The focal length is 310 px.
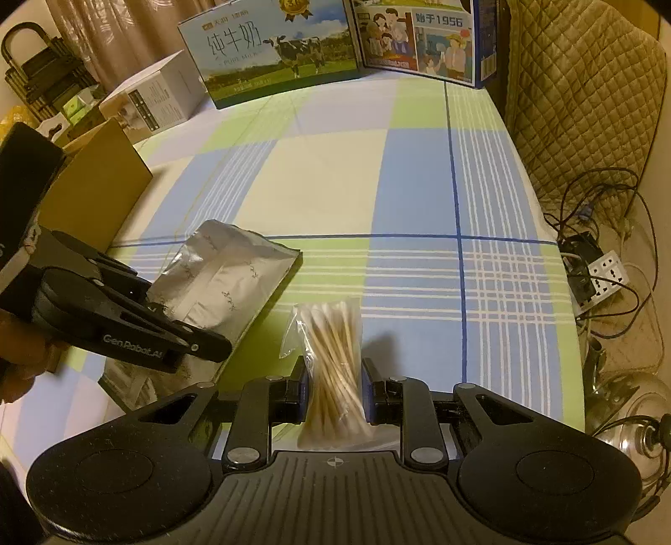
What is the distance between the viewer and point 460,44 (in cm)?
31.9

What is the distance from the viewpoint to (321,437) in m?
0.118

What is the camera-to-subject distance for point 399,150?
31.6cm

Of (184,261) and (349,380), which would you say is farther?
(184,261)

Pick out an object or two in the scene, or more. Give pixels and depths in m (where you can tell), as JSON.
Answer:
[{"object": "white box", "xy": [159, 97], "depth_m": 0.446}, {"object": "cardboard box", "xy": [97, 188], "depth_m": 0.313}, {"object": "power strip", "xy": [607, 273]}, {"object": "quilted chair", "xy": [583, 92]}, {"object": "blue box", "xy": [424, 37], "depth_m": 0.345}]

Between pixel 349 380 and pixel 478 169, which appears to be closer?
pixel 349 380

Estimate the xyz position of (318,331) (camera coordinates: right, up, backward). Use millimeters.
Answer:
(-8, -19, -141)

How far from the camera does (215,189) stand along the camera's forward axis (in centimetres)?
35.0

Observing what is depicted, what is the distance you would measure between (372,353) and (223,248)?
0.443 ft

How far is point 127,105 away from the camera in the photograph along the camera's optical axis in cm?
44.3

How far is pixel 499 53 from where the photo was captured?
1.215 ft

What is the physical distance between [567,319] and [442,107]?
316 millimetres

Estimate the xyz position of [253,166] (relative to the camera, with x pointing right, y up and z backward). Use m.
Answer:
(-0.101, 0.152, -0.357)

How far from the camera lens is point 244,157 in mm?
374

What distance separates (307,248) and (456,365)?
0.512ft

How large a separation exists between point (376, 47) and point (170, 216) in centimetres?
42.7

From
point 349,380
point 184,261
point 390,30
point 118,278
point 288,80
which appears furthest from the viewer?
point 288,80

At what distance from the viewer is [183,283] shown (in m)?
0.209
